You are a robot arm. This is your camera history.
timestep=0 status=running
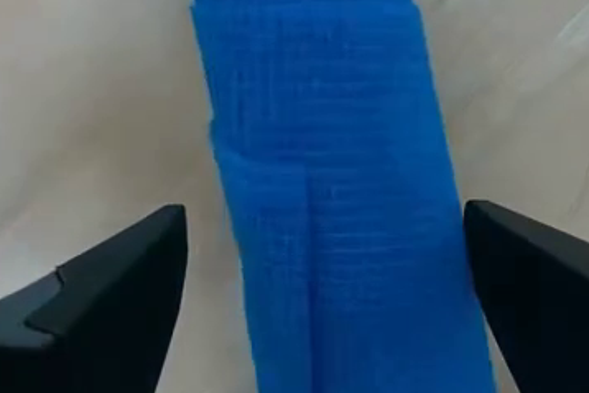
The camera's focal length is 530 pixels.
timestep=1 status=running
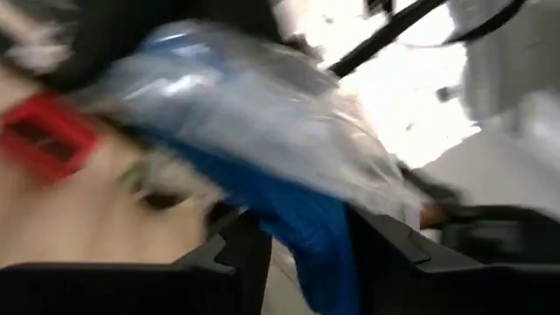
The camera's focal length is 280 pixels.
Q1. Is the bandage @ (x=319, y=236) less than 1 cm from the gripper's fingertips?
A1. no

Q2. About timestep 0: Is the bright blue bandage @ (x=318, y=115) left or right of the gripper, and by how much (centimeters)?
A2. 0.3 cm to the left

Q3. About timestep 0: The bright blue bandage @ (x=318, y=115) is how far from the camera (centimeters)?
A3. around 9.9 cm

